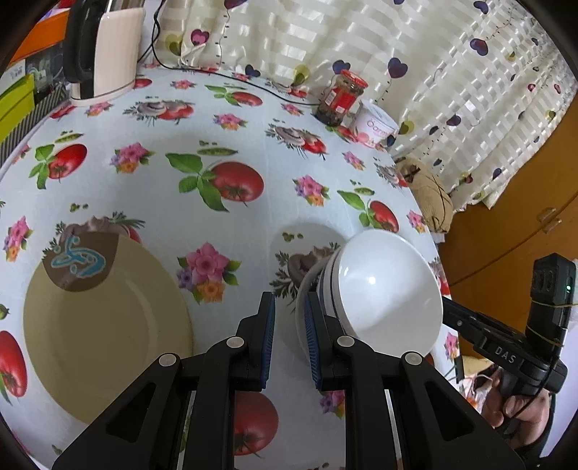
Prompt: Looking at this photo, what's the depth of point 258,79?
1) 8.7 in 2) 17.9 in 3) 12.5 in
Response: 2) 17.9 in

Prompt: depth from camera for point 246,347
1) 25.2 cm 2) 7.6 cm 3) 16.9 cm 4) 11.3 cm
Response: 2) 7.6 cm

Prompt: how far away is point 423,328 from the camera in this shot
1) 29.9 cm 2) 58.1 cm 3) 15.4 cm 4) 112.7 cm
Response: 3) 15.4 cm

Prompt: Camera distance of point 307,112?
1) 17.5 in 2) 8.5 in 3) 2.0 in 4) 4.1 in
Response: 1) 17.5 in

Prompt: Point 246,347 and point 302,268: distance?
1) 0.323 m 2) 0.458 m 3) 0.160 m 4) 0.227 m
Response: 3) 0.160 m

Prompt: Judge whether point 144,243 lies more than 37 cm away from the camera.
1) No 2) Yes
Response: 1) No

